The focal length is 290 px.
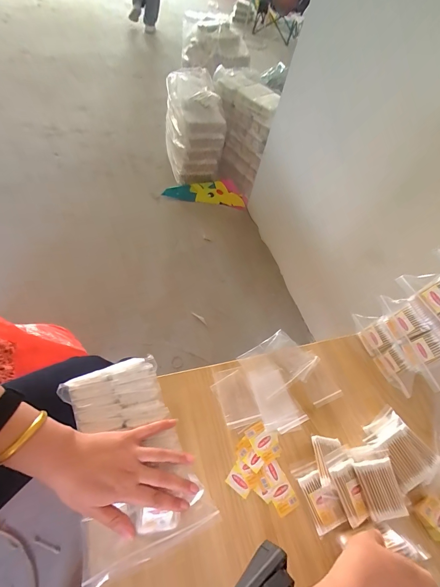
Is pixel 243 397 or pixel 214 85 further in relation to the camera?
pixel 214 85

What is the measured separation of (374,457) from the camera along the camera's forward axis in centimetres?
47.2

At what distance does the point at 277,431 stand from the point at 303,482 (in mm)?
82

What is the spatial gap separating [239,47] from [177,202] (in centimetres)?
110.7

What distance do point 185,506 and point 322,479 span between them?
215 millimetres

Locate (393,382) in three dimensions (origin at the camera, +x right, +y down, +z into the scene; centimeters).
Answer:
(35.0, 17.9, 59.6)

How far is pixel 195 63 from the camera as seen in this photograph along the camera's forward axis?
1.96m

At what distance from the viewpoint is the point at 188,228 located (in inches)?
56.28

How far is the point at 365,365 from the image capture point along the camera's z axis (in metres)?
0.62

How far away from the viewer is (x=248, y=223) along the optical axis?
1.39 m

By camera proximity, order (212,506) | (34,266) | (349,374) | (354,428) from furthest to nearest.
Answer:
(34,266) > (349,374) > (354,428) > (212,506)

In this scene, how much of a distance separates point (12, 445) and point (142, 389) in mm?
172

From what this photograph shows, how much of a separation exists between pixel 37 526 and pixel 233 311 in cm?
93.7

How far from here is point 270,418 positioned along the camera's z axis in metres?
0.52

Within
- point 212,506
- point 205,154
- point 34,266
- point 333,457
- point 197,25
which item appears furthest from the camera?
point 197,25

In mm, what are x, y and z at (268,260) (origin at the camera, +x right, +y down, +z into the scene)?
(220, -146, 1324)

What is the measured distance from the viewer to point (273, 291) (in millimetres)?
1308

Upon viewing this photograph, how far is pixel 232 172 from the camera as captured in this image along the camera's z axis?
1685 mm

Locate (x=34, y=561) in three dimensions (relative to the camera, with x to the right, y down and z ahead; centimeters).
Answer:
(-45.8, 66.3, 72.9)

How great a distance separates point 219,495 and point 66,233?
4.318 feet

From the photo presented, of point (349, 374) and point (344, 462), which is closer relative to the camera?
point (344, 462)

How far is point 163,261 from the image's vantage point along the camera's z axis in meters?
1.38

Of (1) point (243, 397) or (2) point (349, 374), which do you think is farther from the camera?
(2) point (349, 374)
